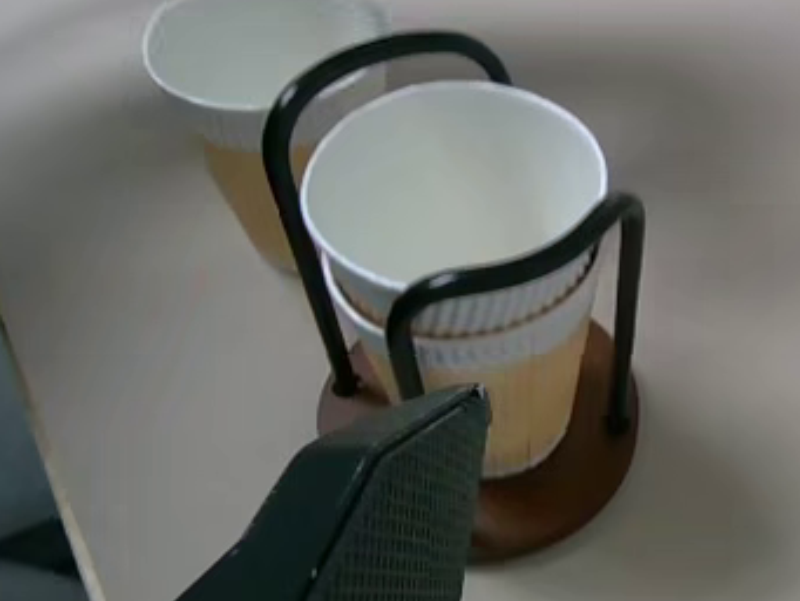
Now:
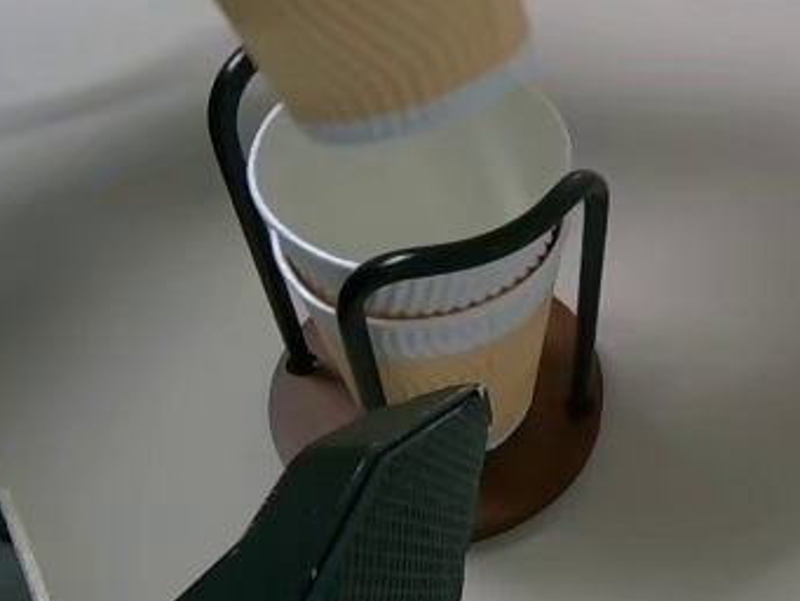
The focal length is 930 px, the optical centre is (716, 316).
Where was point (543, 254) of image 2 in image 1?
[581, 275]
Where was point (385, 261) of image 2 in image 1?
[432, 282]
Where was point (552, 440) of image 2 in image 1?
[589, 459]
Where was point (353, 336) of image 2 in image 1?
[400, 356]
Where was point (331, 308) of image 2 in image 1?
[380, 329]
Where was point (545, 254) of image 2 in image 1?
[583, 275]
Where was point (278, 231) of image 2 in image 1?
[328, 254]
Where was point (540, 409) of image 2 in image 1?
[579, 428]
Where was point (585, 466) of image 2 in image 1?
[621, 485]
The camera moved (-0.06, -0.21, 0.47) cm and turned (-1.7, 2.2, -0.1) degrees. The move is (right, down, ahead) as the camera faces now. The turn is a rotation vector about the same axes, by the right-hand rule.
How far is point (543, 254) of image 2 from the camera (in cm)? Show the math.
Same point in image 1: (581, 275)
Lens distortion: small
Corrected for the turn = (581, 275) rotated by (1.7, -2.2, 0.1) degrees = (544, 247)
Parallax in y = 247 − 254 = -7 px, too small to triangulate
Estimated depth ≈ 22.2 cm
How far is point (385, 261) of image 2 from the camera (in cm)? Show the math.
Same point in image 1: (432, 282)
Lens distortion: small
Corrected for the turn = (432, 282) rotated by (1.7, -2.2, 0.1) degrees = (392, 253)
Parallax in y = 253 − 261 = -8 px, too small to triangulate
Estimated depth ≈ 18.8 cm
